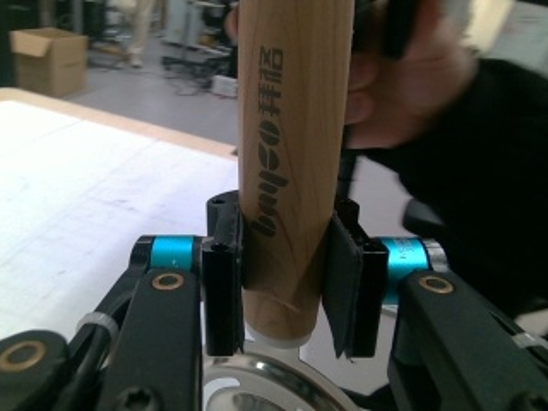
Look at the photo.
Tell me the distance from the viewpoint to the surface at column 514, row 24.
roughly 340 cm
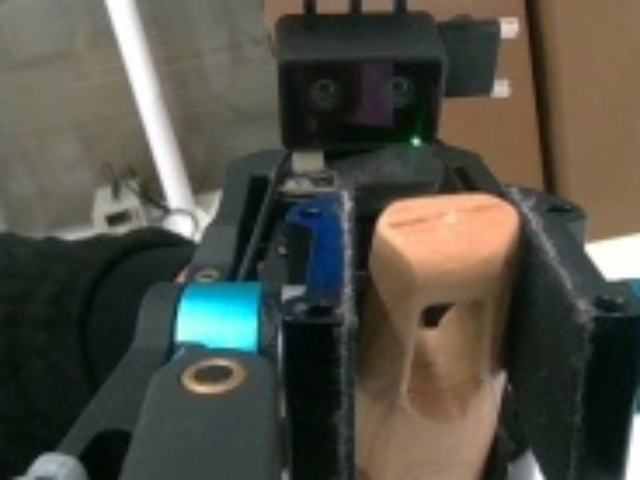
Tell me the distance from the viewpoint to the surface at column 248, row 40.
roughly 226 cm
